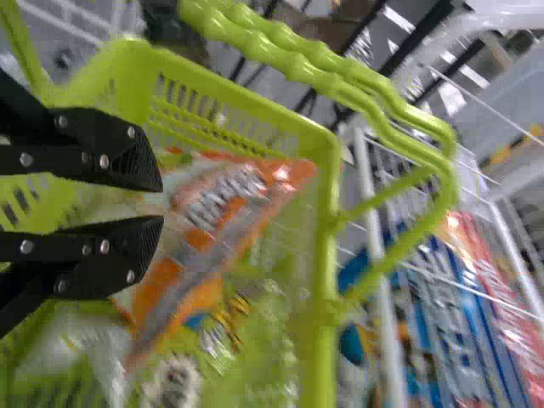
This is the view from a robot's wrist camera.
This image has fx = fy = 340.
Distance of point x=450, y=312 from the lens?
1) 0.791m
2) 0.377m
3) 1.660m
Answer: 2)
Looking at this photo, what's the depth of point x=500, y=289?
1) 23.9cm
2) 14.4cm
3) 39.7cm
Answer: 3)
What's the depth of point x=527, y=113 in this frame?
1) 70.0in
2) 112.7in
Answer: 1)
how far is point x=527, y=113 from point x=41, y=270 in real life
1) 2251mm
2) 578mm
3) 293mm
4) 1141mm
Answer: 1)
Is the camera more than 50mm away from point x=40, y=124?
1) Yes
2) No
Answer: 1)
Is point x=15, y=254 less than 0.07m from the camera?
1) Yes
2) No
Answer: 2)
